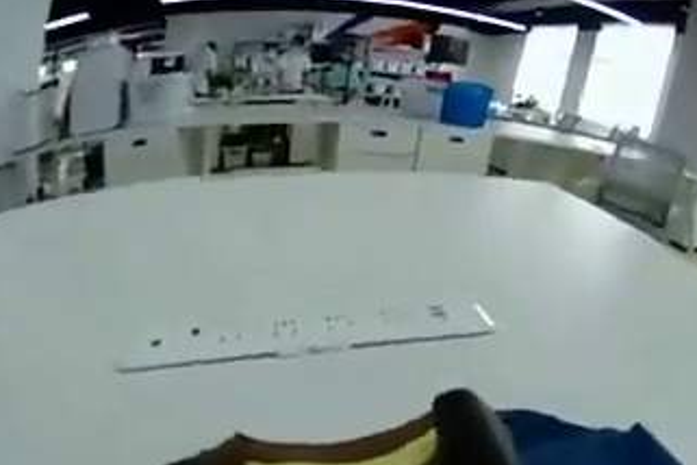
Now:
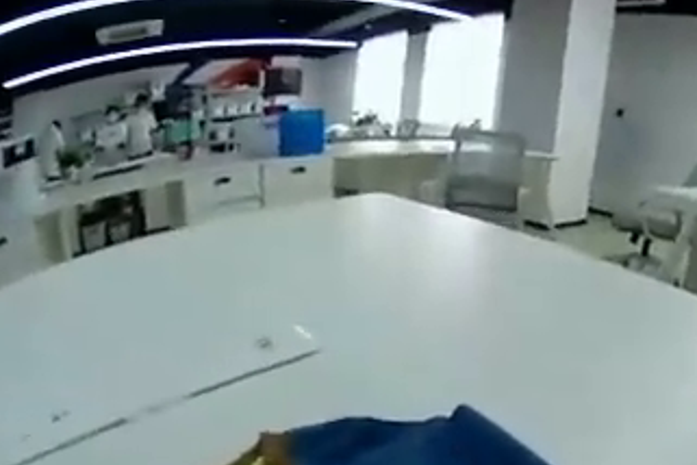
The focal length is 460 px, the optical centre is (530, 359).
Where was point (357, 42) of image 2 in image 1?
[526, 26]
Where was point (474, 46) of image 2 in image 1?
[642, 54]
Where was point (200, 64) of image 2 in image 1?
[366, 17]
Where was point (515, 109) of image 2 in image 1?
[675, 125]
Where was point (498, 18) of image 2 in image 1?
[669, 30]
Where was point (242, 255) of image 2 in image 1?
[409, 213]
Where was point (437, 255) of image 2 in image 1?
[606, 261]
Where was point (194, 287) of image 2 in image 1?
[358, 234]
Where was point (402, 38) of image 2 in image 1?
[572, 31]
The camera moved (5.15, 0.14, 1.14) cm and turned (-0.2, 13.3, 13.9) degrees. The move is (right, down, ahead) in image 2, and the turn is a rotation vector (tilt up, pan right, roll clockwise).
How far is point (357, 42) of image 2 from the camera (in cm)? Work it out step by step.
Same point in image 1: (526, 26)
Lens distortion: too large to triangulate
Depth ≈ 518.9 cm
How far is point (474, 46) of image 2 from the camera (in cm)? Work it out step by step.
Same point in image 1: (642, 54)
Lens distortion: too large to triangulate
Depth ≈ 449.2 cm
